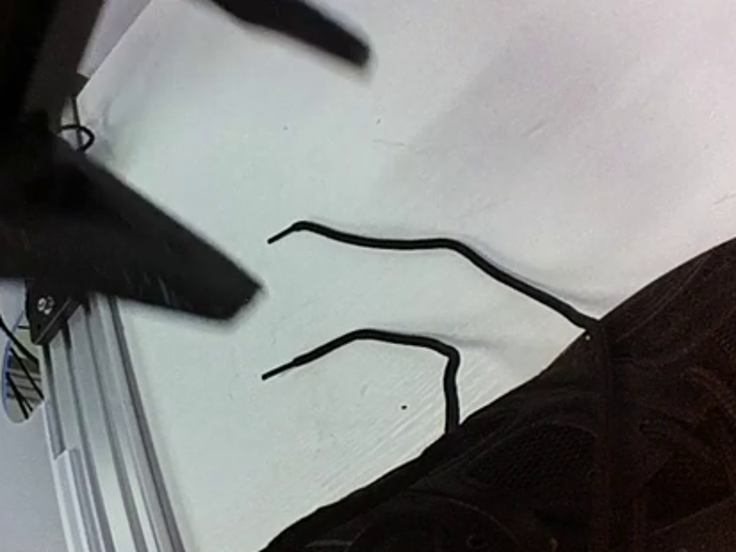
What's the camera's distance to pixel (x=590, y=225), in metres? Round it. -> 0.22 m.
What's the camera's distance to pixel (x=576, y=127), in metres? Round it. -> 0.24 m.
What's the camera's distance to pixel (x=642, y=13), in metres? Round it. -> 0.23 m.
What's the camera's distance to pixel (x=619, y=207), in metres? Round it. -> 0.22 m.
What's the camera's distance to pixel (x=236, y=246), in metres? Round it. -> 0.33 m.
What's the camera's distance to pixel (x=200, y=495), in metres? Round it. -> 0.30 m.
